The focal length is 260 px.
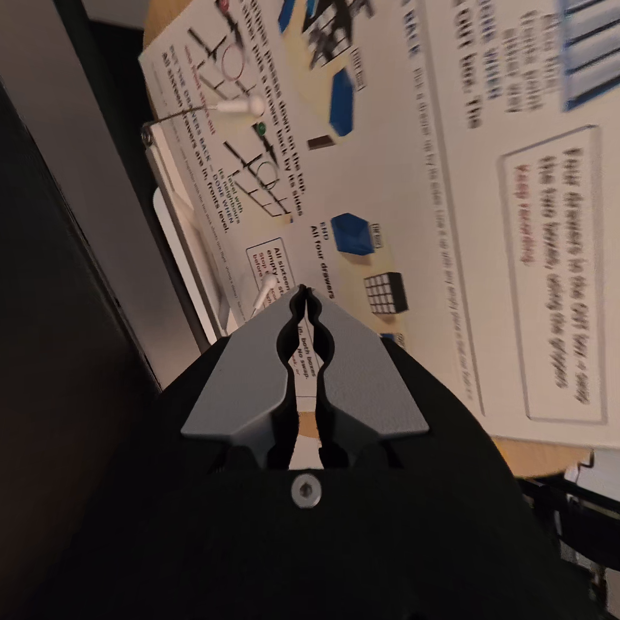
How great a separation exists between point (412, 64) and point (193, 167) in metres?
0.149

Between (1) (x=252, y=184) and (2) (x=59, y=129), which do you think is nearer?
(1) (x=252, y=184)

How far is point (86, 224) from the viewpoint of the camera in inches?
10.75

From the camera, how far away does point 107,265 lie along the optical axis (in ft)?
0.928

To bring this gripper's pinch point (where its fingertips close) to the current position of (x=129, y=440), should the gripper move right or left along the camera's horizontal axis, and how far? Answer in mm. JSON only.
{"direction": "left", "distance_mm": 42}

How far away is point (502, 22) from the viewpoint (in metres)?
0.095

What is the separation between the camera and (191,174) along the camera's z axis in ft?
0.623

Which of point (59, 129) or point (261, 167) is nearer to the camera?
point (261, 167)

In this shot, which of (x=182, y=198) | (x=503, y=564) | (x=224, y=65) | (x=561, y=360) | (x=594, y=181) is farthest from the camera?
(x=182, y=198)

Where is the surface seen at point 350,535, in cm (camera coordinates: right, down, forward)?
(0.7, 3.9, 4.5)

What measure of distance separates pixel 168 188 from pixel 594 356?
10.38 inches

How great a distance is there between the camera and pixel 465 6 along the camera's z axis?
9.8 cm

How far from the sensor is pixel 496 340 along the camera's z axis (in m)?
0.129

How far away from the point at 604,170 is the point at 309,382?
19.0 centimetres

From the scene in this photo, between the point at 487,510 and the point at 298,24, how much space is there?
0.200m

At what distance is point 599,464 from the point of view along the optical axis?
2122mm

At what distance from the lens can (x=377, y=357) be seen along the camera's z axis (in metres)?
0.086

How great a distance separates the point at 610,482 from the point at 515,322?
134.48 inches

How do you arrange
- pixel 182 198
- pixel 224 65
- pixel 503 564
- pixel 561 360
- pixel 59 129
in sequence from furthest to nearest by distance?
pixel 59 129 → pixel 182 198 → pixel 224 65 → pixel 561 360 → pixel 503 564

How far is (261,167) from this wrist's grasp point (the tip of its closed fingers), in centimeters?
8.4

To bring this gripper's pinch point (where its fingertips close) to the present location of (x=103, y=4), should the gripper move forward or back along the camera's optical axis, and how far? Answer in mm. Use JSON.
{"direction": "forward", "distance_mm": 126}

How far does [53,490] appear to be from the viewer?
0.342 ft

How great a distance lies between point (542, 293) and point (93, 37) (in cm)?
46.2

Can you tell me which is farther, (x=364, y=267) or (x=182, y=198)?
(x=182, y=198)

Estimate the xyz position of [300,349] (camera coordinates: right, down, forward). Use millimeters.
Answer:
(-7, 30, 200)

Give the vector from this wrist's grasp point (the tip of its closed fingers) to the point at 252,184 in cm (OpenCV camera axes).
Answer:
(-3.7, -7.0, 2.0)

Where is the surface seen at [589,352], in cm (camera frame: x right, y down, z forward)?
(12.2, 1.9, 11.4)
